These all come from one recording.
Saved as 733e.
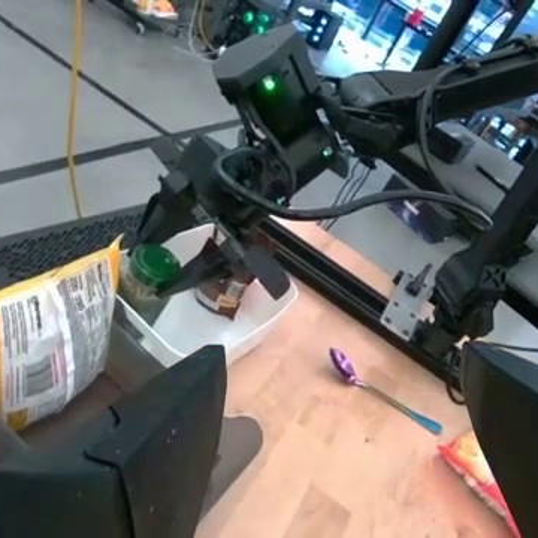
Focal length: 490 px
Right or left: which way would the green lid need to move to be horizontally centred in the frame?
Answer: Right.
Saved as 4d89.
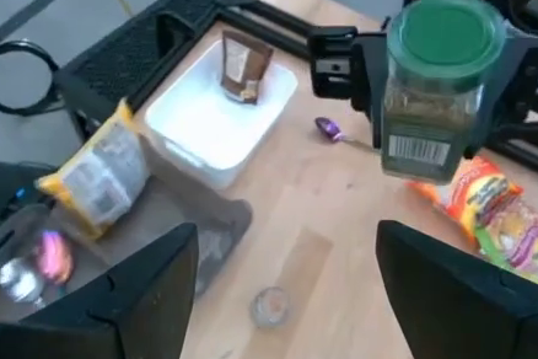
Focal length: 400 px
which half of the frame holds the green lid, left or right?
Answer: Right.
